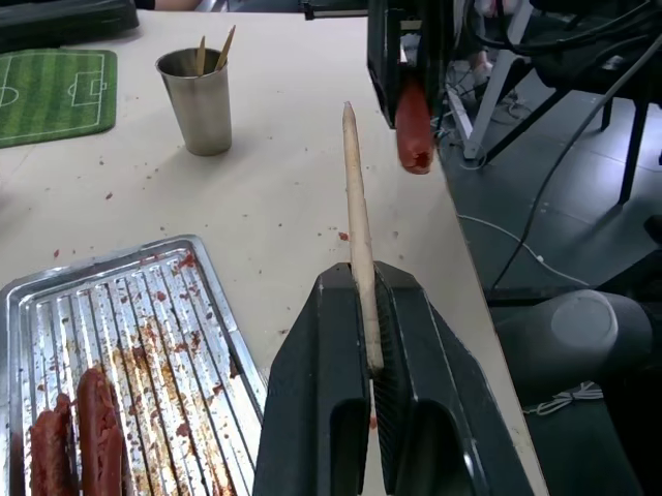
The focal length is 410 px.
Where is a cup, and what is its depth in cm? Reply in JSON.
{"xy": [199, 97], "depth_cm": 36.3}
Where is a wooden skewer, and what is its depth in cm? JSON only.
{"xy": [359, 231], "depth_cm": 9.9}
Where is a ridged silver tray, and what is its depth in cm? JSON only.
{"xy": [143, 314], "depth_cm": 27.3}
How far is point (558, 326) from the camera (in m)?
0.425
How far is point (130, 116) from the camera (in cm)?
45.3
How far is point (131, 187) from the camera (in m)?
0.371
